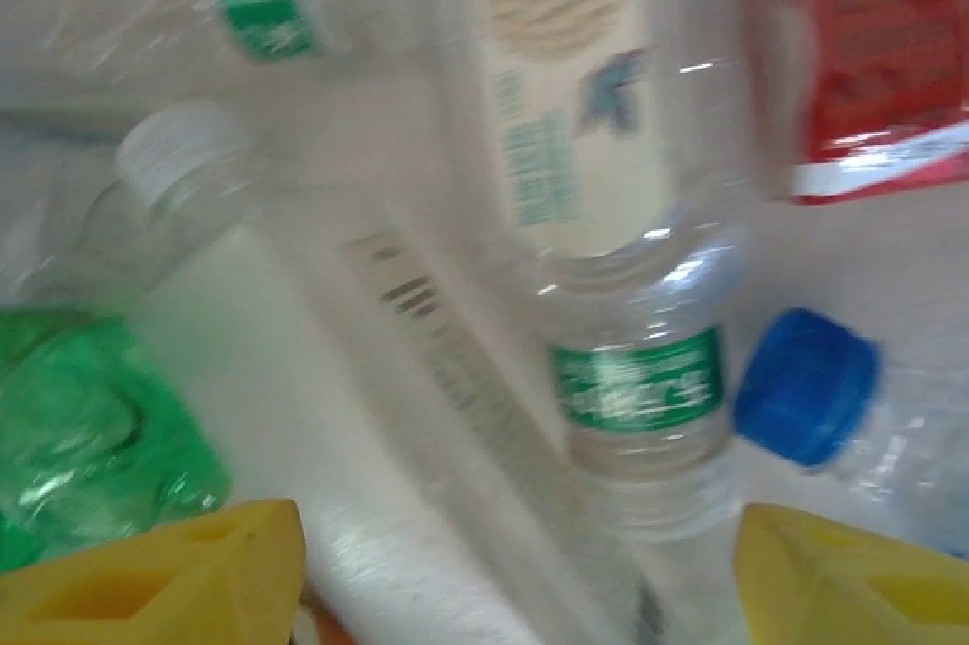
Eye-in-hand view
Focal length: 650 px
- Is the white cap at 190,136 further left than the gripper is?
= yes
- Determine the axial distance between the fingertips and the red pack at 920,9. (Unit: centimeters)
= 4
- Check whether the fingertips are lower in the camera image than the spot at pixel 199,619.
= no
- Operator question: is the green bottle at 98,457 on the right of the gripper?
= no
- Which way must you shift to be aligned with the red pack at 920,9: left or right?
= right
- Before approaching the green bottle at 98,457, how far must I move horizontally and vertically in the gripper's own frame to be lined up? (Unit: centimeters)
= left: 11; down: 4
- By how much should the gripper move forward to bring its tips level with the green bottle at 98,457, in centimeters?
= 6
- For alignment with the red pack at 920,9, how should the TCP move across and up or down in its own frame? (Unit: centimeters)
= right: 6; up: 7
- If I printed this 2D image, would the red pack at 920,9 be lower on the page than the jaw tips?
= no
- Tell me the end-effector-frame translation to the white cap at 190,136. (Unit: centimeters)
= left: 8; up: 4; forward: 9
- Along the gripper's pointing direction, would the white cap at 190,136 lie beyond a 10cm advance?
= no
